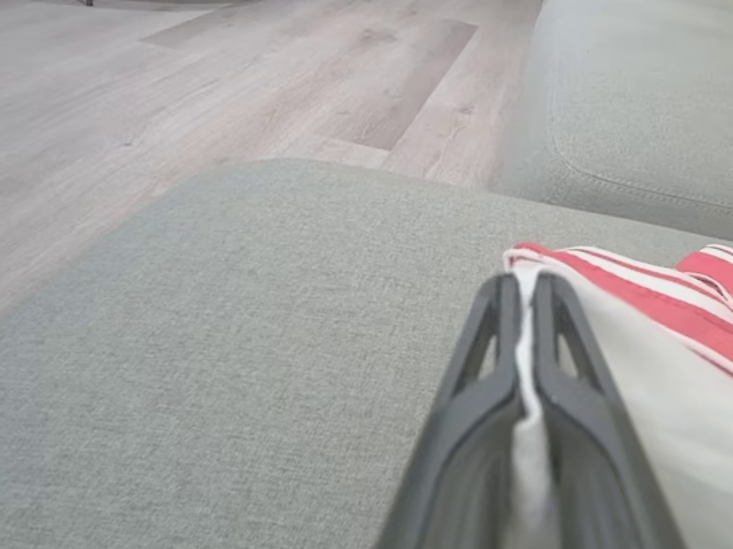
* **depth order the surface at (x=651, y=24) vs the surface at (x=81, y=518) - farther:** The surface at (x=651, y=24).
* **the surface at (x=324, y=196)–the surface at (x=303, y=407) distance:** 7.1 inches.
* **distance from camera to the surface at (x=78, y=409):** 11.7 inches.
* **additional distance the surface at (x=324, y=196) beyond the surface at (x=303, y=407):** 5.7 inches.
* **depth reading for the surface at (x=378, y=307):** 13.6 inches.
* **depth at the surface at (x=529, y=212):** 17.2 inches.
